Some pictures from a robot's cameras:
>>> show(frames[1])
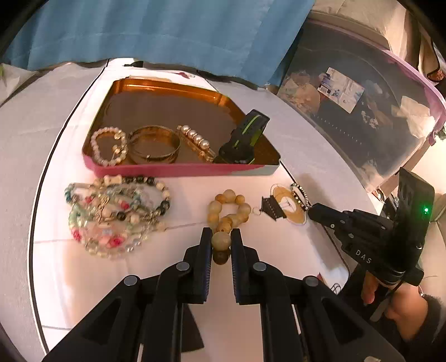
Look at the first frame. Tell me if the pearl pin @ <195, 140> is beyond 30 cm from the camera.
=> No.
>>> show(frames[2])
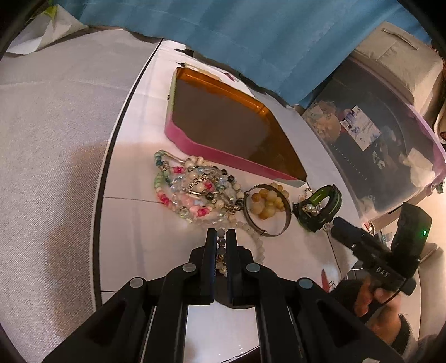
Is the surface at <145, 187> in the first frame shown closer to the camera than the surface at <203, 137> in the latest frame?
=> Yes.
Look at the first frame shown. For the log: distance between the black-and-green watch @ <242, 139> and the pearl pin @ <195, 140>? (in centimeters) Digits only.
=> 6.4
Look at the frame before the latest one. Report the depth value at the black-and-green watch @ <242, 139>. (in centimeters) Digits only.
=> 18.0
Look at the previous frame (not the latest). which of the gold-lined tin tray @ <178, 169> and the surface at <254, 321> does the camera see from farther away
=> gold-lined tin tray @ <178, 169>
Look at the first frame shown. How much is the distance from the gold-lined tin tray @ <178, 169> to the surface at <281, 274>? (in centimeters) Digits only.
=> 12.7
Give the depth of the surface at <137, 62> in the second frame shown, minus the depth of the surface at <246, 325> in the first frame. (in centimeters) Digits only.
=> 14.1
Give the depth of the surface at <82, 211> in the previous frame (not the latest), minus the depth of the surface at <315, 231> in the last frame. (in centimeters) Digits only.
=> -11.2
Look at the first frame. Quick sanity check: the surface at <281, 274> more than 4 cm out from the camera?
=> Yes.
